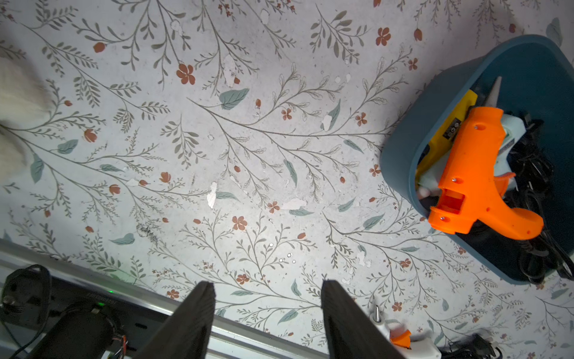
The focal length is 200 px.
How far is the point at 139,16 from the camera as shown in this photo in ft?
0.62

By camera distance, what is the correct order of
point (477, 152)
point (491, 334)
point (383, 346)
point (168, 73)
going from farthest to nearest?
point (491, 334) > point (168, 73) > point (477, 152) > point (383, 346)

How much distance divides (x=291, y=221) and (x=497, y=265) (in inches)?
9.36

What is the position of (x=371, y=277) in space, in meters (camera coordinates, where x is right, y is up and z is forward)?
(0.133, -0.134, 0.287)

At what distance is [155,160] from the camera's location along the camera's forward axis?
0.730 feet

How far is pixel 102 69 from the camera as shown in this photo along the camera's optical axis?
0.20 m

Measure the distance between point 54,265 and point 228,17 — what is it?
0.33m

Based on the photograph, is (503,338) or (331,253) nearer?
(331,253)

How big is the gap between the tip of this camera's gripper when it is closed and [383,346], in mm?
49

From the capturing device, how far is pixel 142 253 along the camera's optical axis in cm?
24.8

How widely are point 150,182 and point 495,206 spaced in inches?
13.51

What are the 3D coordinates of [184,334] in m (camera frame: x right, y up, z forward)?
(-0.030, -0.046, 0.064)

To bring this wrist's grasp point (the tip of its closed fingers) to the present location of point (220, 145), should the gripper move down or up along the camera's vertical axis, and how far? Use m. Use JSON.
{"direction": "up", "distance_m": 0.084}

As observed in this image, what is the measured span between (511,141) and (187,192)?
34.0 centimetres

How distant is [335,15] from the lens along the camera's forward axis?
204 millimetres

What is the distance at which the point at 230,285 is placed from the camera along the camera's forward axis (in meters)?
0.27

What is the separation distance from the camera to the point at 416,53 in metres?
0.22

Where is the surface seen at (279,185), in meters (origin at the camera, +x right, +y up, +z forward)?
(0.001, -0.008, 0.244)

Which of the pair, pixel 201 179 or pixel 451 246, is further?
pixel 451 246

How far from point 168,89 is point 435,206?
29.7 centimetres

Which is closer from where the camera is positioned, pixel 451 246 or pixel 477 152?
pixel 477 152

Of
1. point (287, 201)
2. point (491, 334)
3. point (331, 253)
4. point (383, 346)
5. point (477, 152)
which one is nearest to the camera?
point (383, 346)

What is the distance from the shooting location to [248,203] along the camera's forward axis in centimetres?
24.6

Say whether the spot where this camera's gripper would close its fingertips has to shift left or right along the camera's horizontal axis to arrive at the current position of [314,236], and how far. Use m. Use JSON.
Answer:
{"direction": "right", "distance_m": 0.047}

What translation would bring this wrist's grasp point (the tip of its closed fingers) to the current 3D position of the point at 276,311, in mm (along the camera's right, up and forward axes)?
(-3, -130, 194)

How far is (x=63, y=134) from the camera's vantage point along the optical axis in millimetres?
208

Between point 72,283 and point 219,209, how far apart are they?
20.0 cm
